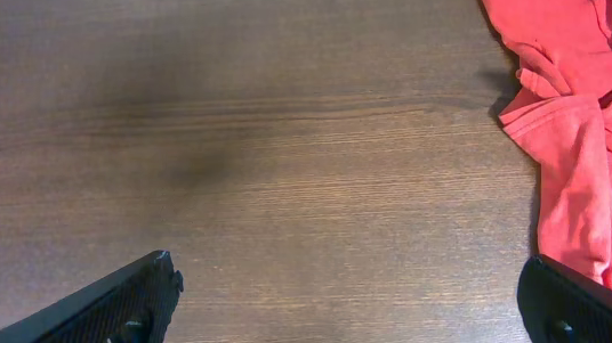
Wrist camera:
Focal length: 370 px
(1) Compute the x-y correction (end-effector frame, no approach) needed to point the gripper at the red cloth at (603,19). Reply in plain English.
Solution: The planar move that aligns the end effector with the red cloth at (603,19) is 27.5 cm to the right and 2.2 cm up.
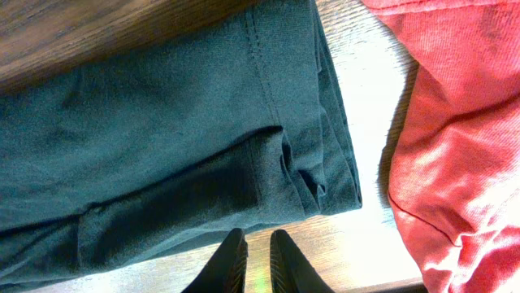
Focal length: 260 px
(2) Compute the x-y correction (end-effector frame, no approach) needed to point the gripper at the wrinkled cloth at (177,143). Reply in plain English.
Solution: The planar move that aligns the end effector with the wrinkled cloth at (177,143) is 4.5 cm to the left and 1.1 cm up.
